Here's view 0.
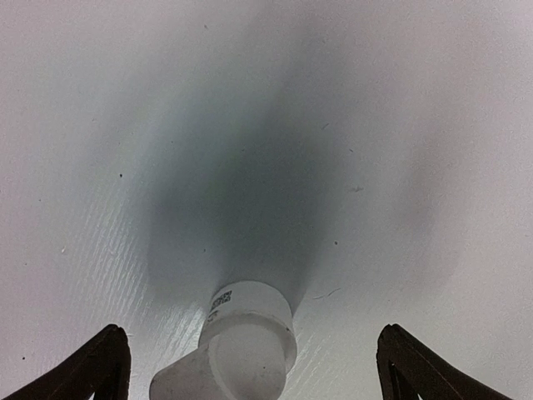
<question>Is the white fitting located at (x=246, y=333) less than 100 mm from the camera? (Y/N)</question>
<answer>Y.</answer>
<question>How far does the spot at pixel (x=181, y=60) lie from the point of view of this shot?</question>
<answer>Around 110 mm.</answer>
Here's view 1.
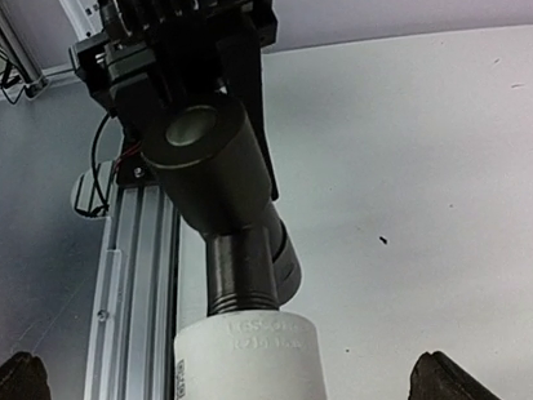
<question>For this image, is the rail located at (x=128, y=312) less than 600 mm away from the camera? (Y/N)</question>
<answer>Y.</answer>
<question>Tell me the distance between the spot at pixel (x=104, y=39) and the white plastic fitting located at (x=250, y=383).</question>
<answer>Around 165 mm.</answer>
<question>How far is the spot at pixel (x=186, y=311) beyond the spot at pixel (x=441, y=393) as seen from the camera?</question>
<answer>Around 393 mm.</answer>
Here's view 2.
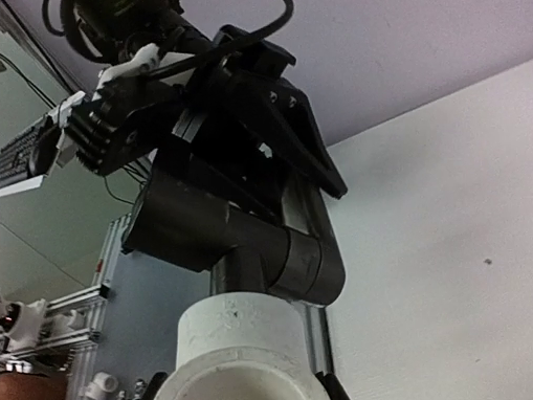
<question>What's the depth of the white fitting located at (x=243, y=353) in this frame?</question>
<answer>Around 71 mm.</answer>
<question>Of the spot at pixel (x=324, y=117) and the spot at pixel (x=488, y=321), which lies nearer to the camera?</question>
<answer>The spot at pixel (x=488, y=321).</answer>
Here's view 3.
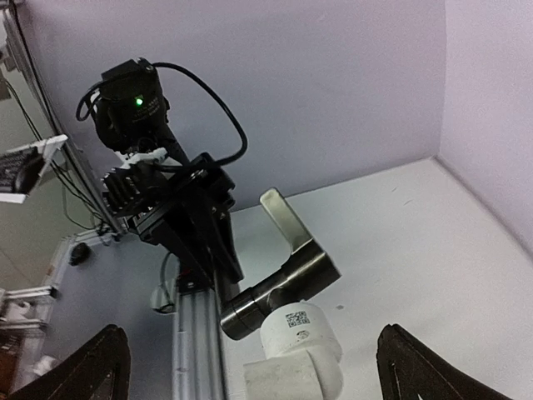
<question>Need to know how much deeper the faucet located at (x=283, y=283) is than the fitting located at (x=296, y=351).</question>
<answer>Around 58 mm.</answer>
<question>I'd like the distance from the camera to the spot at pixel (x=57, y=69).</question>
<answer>Around 514 mm.</answer>
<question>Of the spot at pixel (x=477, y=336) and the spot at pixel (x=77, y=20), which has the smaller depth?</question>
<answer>The spot at pixel (x=477, y=336).</answer>
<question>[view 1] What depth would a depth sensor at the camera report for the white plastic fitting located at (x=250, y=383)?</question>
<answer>Around 92 mm.</answer>
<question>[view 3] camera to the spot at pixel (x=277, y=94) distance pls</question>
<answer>Around 651 mm.</answer>
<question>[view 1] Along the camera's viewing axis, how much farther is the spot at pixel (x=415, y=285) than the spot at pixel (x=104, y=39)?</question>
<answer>Around 273 mm.</answer>
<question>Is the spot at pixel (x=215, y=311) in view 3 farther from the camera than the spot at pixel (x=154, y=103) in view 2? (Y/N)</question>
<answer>Y.</answer>
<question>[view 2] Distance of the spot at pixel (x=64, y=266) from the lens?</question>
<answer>Around 1664 mm.</answer>
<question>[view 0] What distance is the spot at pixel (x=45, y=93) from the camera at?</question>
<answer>Around 111 mm.</answer>
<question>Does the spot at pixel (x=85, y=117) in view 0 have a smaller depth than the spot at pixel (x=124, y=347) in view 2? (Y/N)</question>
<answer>Y.</answer>
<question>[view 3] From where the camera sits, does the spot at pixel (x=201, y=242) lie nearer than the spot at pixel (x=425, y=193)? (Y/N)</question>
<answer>Y.</answer>
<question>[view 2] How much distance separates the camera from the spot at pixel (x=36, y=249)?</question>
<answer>Around 1574 mm.</answer>
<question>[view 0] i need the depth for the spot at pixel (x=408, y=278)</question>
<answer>Around 122 mm.</answer>
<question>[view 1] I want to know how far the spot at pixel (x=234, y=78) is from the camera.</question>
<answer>Around 192 mm.</answer>
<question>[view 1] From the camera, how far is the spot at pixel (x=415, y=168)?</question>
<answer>Around 545 mm.</answer>
